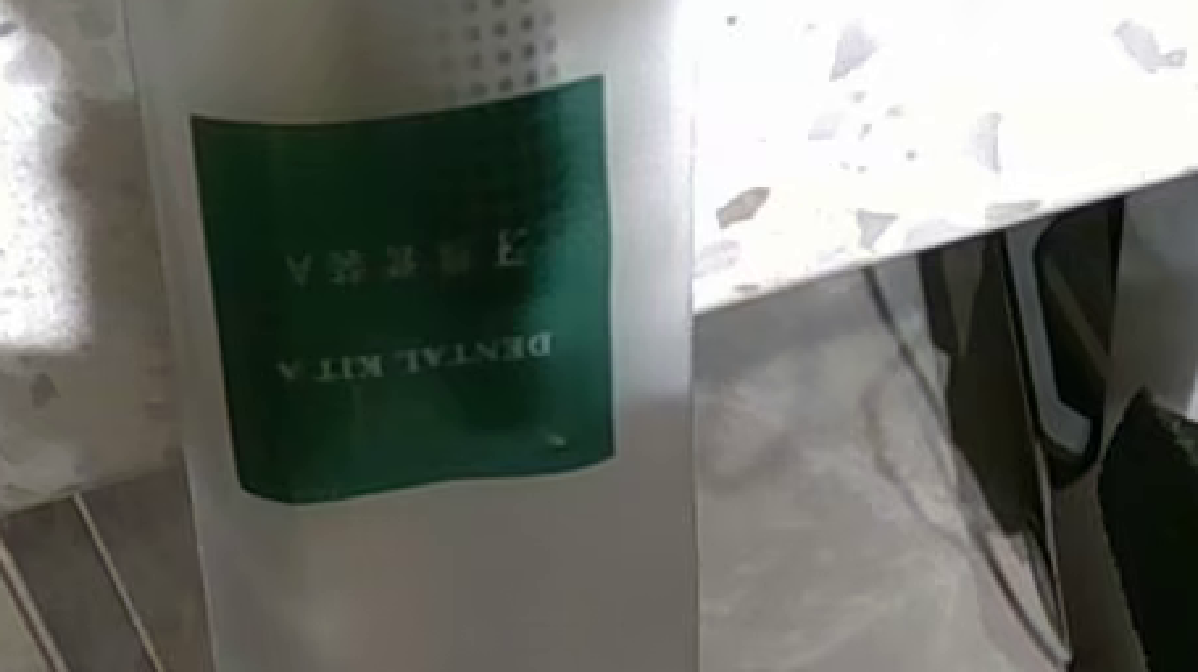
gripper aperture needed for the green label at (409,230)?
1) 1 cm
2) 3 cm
2
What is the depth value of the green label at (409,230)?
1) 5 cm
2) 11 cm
2
